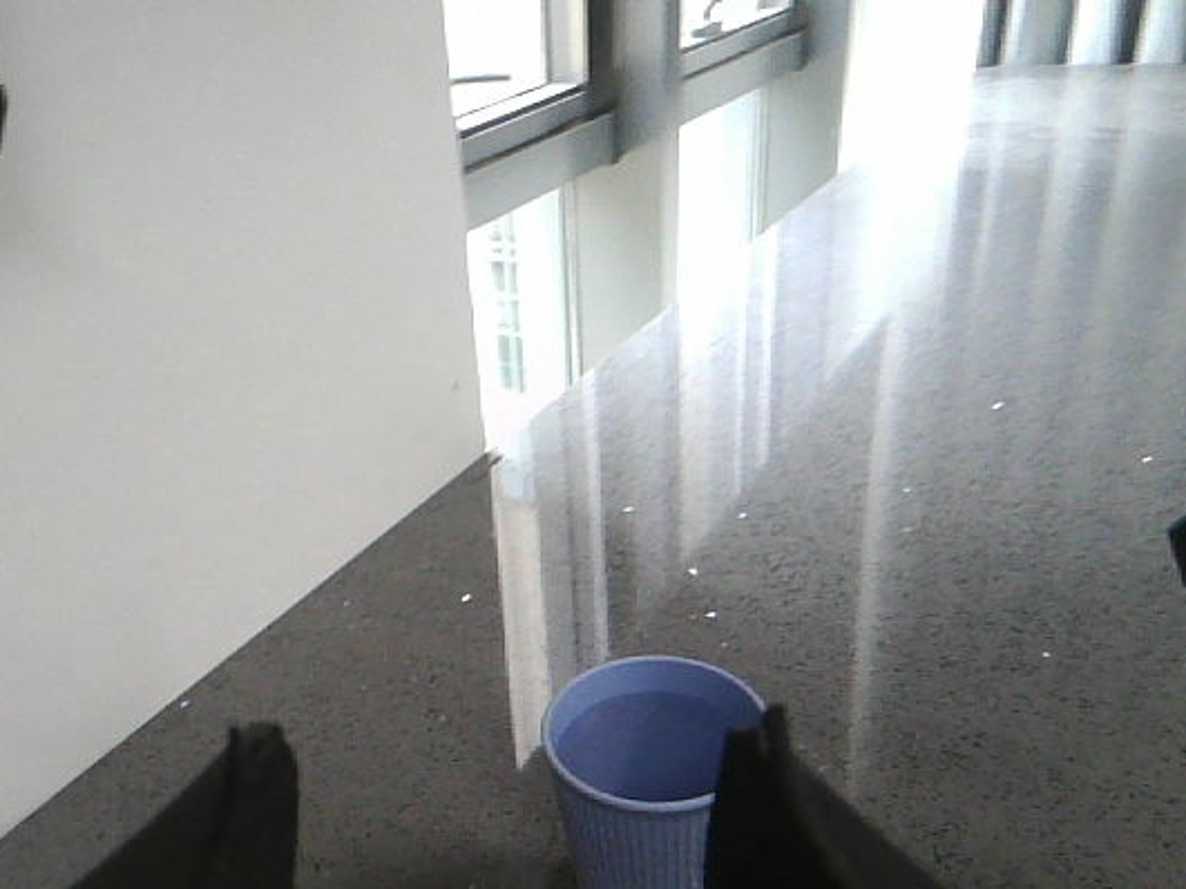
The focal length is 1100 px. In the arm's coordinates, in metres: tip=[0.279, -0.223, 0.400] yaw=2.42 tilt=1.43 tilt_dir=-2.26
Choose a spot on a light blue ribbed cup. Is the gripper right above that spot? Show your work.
Light blue ribbed cup: at (635, 731)
Going straight down, the gripper lands: below the picture
Offset right in the picture ~ 0.023 m
Offset up in the picture ~ 0.248 m
Picture right, in the arm's axes = (cos(yaw), sin(yaw)) = (cos(2.42), sin(2.42)) = (-0.751, 0.661)
Picture up, in the arm's axes = (-sin(yaw), cos(yaw)) = (-0.661, -0.751)
Move = offset right * picture right + offset up * picture up = 0.023 * (-0.751, 0.661) + 0.248 * (-0.661, -0.751) = (-0.181, -0.171) m
New position = tip + move = (0.279, -0.223) + (-0.181, -0.171) = (0.098, -0.394) m
Length of the move = sqrt((-0.181)**2 + (-0.171)**2) = 0.249 m
Lined up (within 0.02 m)? 0.249 >= 0.02, so no
